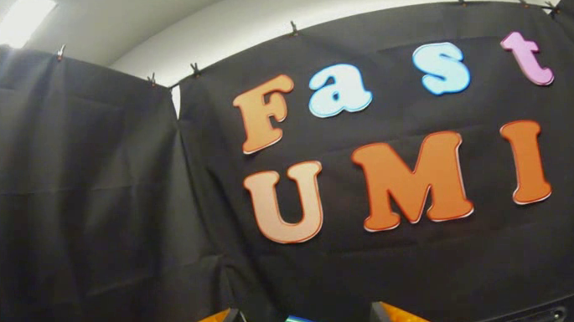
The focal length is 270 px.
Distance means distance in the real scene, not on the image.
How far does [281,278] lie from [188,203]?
566 mm

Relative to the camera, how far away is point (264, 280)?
115.3 cm

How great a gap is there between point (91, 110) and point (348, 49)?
1128 mm

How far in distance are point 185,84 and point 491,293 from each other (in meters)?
1.869

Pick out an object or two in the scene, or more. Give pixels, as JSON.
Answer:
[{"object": "black cloth wall", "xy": [36, 207]}, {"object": "bright ceiling light", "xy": [22, 20]}]

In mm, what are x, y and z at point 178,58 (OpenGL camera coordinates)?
(-781, 877, -1766)

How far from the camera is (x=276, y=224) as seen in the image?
3.617 feet

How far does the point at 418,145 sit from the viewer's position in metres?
0.891

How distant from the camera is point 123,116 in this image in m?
1.074

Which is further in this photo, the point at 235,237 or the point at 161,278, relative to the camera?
the point at 235,237

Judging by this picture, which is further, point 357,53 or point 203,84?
point 203,84

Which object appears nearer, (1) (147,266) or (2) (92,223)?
(2) (92,223)

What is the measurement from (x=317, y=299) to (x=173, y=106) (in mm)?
1280

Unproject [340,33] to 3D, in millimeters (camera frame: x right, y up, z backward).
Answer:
(235, 702, -1145)

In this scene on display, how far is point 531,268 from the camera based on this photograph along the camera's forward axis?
0.611 metres

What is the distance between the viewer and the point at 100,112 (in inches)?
38.12

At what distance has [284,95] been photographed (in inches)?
46.66

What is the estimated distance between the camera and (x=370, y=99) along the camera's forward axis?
1.007 meters
